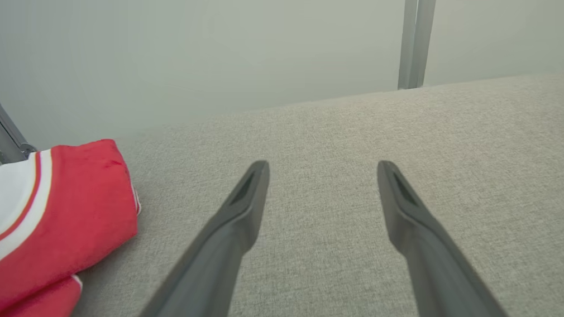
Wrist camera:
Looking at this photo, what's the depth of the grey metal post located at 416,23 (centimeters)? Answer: 60.4 centimeters.
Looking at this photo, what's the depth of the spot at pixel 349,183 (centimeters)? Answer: 22.8 centimeters.
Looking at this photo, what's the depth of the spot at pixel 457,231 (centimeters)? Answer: 17.5 centimeters.
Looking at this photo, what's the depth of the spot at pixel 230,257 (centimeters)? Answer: 7.3 centimeters.
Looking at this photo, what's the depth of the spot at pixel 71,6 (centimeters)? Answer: 56.3 centimeters.
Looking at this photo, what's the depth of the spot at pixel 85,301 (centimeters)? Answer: 18.6 centimeters.
